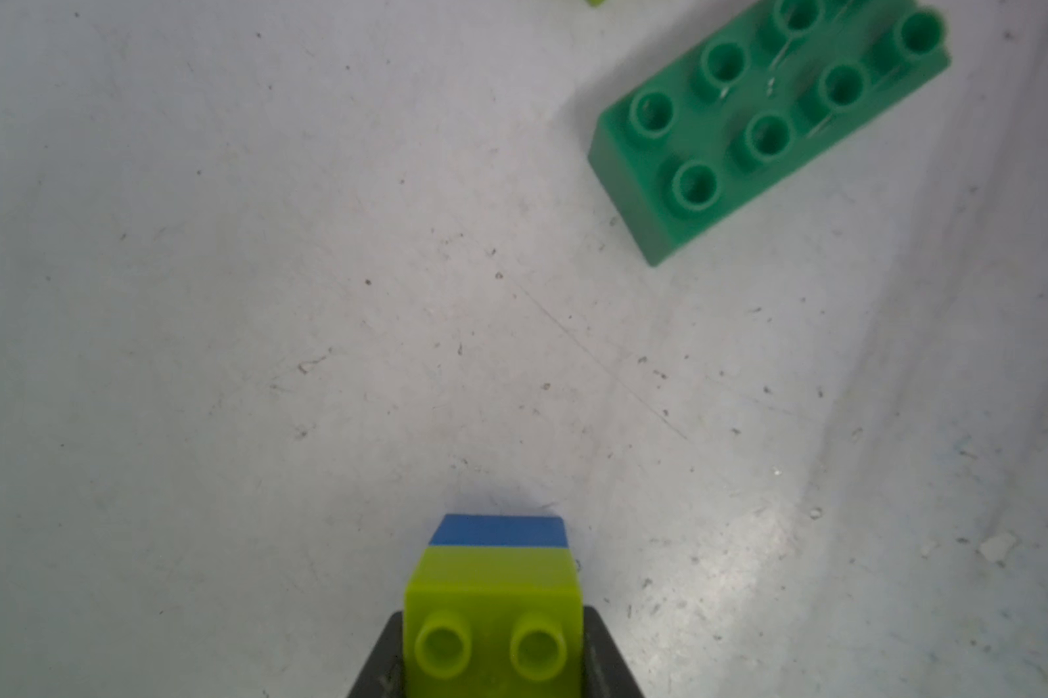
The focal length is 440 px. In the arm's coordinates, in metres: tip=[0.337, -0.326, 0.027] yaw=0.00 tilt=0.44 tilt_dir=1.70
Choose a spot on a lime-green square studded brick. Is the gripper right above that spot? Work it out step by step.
Lime-green square studded brick: pixel (492, 609)
Going straight down, the gripper lands at: (491, 627)
Error right in the picture ≈ 0.002 m
Error up in the picture ≈ 0.016 m
Picture right, in the arm's axes = (cos(yaw), sin(yaw)) = (cos(0.00), sin(0.00)) = (1.000, 0.000)
Picture up, in the arm's axes = (-sin(yaw), cos(yaw)) = (0.000, 1.000)
Move = error right * picture right + error up * picture up = 0.002 * (1.000, 0.000) + 0.016 * (0.000, 1.000) = (0.002, 0.016) m
New position = tip + move = (0.337, -0.326) + (0.002, 0.016) = (0.339, -0.310) m
Length of the move = sqrt(0.002^2 + 0.016^2) = 0.016 m
Lined up (within 0.02 m)? 0.016 < 0.02, so yes
